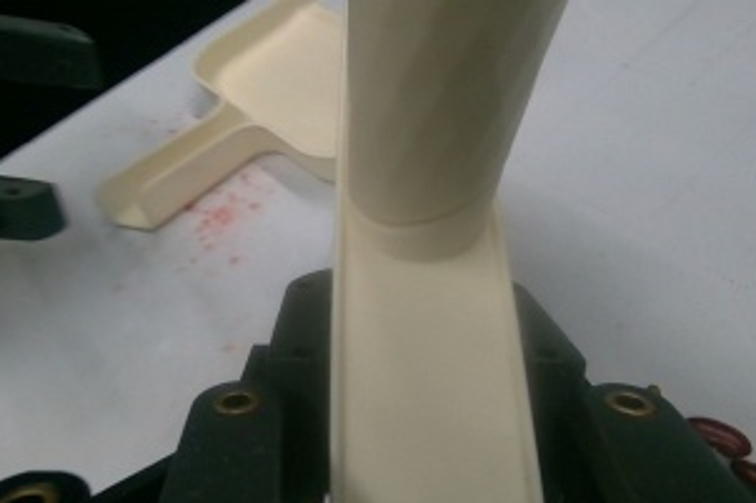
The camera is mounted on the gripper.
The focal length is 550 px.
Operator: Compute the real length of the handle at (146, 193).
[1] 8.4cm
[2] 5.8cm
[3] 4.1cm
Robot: 1
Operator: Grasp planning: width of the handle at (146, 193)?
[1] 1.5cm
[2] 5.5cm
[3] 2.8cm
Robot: 3
